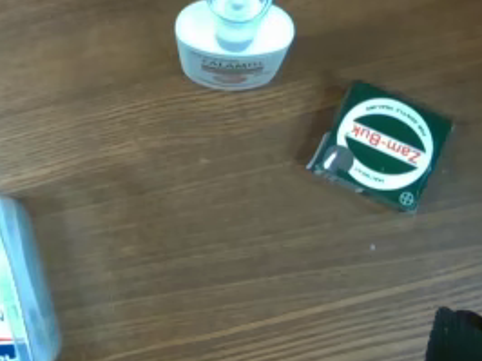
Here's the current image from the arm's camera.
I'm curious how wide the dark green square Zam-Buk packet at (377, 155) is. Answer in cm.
6.2
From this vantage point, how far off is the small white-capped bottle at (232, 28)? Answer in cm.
28.5
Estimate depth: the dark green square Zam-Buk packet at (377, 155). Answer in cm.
35.7
